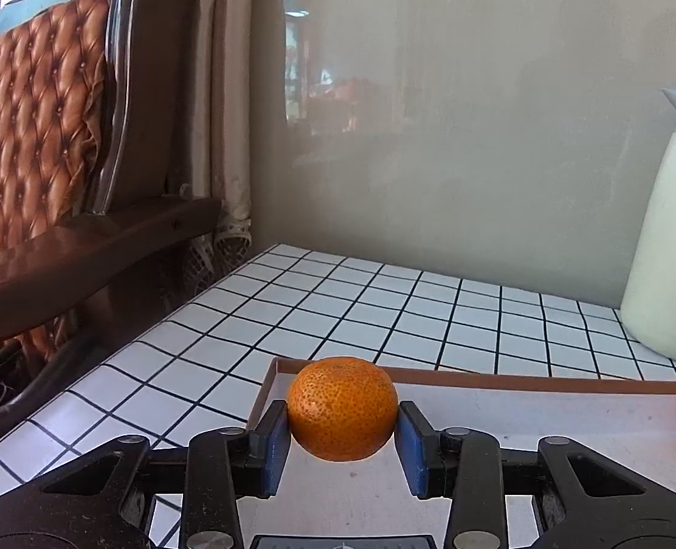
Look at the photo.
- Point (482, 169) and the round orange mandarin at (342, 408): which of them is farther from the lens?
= point (482, 169)
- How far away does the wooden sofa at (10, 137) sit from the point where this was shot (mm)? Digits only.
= 481
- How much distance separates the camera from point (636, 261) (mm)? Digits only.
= 405
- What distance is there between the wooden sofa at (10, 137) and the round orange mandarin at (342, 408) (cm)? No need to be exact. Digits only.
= 61
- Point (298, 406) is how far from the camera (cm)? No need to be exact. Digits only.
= 14
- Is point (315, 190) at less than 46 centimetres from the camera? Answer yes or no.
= no
